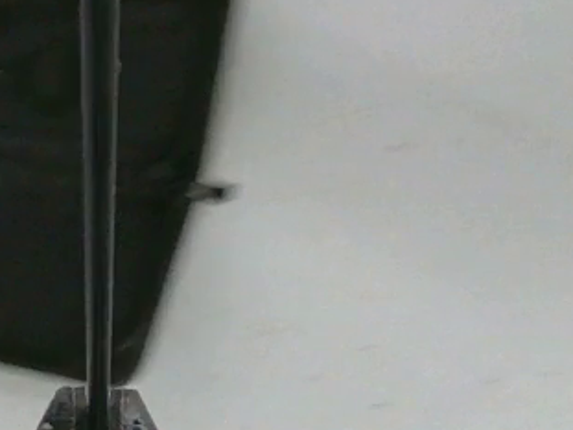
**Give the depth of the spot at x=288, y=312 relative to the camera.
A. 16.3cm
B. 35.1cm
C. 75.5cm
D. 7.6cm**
B.

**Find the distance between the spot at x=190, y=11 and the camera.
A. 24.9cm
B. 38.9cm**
B.

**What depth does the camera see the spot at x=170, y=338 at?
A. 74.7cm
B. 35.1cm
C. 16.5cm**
B.

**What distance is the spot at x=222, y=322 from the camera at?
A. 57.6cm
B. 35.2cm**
B.

